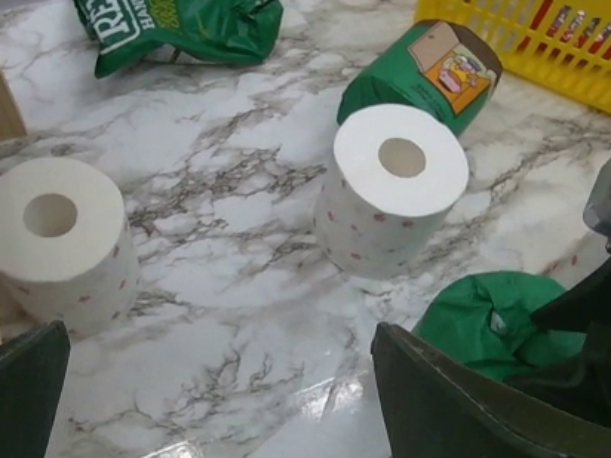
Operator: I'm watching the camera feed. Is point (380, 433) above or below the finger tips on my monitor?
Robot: below
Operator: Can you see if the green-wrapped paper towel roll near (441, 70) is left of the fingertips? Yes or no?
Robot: no
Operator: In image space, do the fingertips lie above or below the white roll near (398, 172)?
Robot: below
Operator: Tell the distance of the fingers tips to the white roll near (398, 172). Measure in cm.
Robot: 35.4
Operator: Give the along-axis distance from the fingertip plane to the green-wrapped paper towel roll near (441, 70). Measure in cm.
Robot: 37.6
